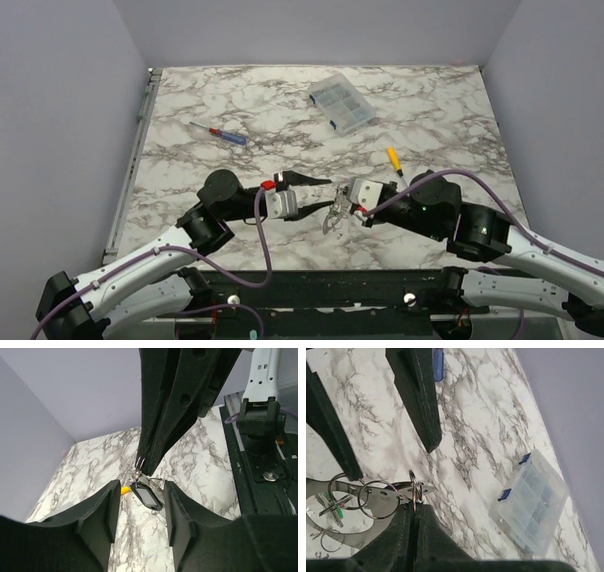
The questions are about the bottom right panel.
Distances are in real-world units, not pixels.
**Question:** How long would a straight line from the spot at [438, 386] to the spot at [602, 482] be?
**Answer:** around 45 cm

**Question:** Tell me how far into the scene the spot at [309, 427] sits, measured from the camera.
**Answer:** around 39 cm

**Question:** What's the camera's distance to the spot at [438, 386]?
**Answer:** around 58 cm

